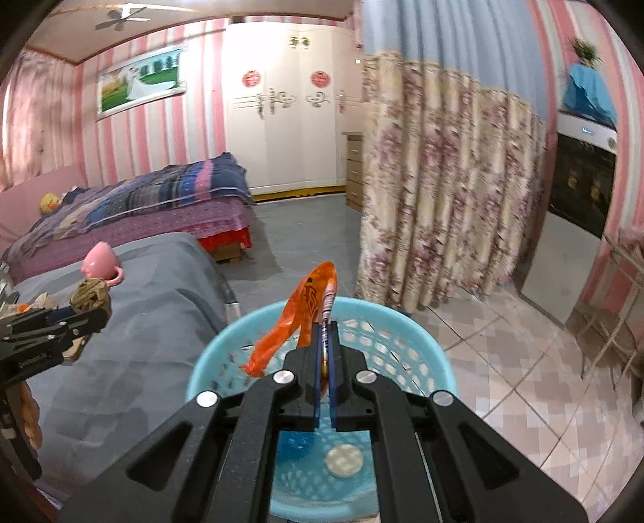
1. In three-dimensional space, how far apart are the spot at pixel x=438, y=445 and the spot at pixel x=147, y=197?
146.6 cm.
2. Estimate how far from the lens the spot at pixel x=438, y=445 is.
5.0 cm.
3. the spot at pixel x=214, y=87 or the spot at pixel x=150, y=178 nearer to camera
The spot at pixel x=150, y=178.
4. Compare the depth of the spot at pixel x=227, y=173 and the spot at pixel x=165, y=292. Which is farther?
The spot at pixel x=227, y=173.
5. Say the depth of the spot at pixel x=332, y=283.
12.6 cm.
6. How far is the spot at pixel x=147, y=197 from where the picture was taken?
106.4 cm.
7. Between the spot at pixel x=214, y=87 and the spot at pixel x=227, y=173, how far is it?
215.5 cm.
